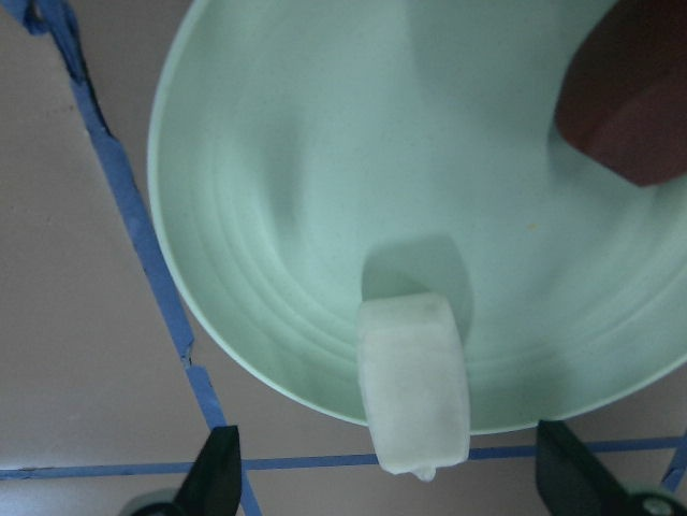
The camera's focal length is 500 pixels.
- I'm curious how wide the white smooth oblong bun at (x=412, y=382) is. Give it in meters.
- Approximately 0.036m
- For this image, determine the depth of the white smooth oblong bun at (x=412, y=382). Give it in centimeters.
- Approximately 16.8cm
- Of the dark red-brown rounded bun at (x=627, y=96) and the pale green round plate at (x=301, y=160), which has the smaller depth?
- The dark red-brown rounded bun
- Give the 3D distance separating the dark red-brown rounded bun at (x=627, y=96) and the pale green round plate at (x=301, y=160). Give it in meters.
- Approximately 0.088m
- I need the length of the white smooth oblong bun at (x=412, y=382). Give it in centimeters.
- Approximately 6.6cm
